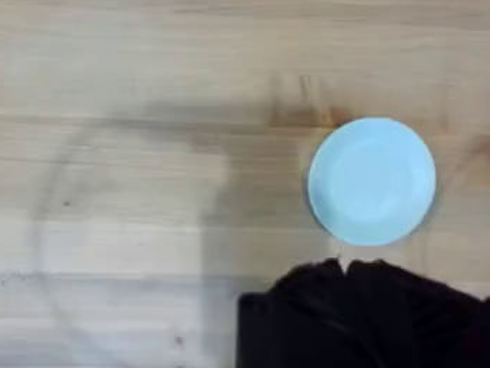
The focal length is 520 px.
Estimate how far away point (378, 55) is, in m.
0.452
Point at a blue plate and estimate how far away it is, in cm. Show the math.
Pixel: (371, 181)
Edge pixels: (306, 181), (435, 181)
Size in pixels = 435 − 306 = 129 px
Real size ≈ 11.5 cm
Depth = focal length × real size ÷ size in pixels = 520 × 11.5 ÷ 129 = 46.4 cm
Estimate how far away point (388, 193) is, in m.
0.465
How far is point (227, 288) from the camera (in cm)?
47.6
